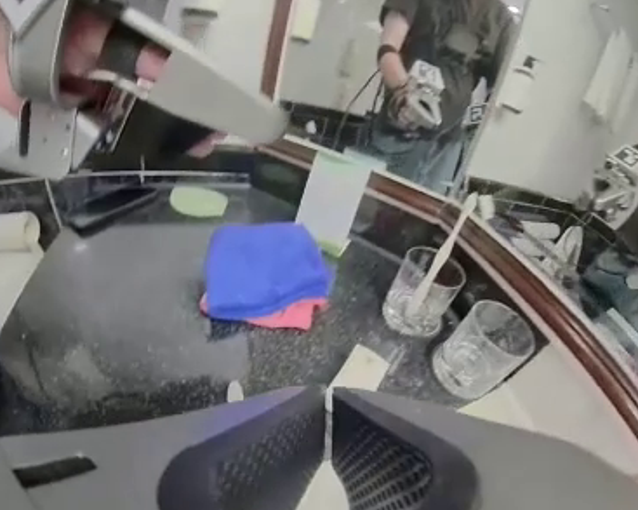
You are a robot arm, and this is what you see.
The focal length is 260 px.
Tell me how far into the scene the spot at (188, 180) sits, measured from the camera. 20.5in
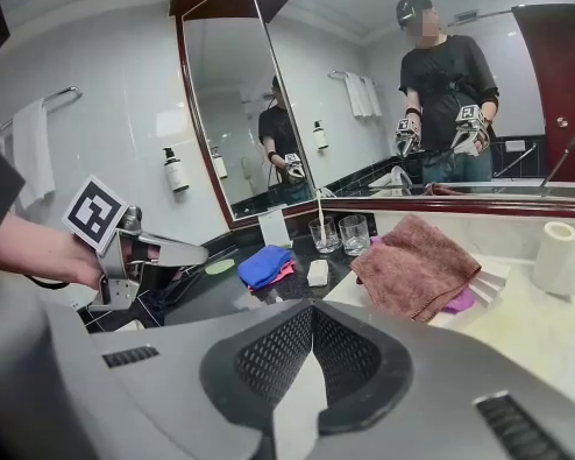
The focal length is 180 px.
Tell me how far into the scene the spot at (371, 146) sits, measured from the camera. 51.2in
